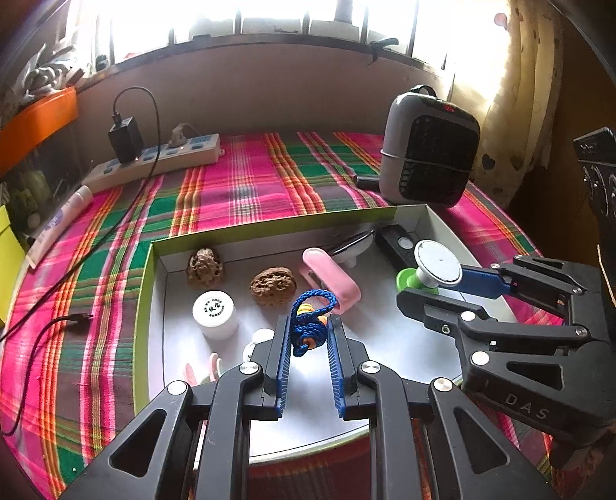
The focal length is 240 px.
Question: The spot at pixel 149,240 and the spot at pixel 277,432: which one is nearer to the camera?
Answer: The spot at pixel 277,432.

Question: Nearer to camera: the white capped jar at 215,313, or the spot at pixel 278,357?
Answer: The spot at pixel 278,357.

Question: Which is farther out, the spot at pixel 178,83 or the spot at pixel 106,236?
Answer: The spot at pixel 178,83.

Question: So how far away from us is the spot at pixel 187,132 in this picture? Measure in mm.
Answer: 333 mm.

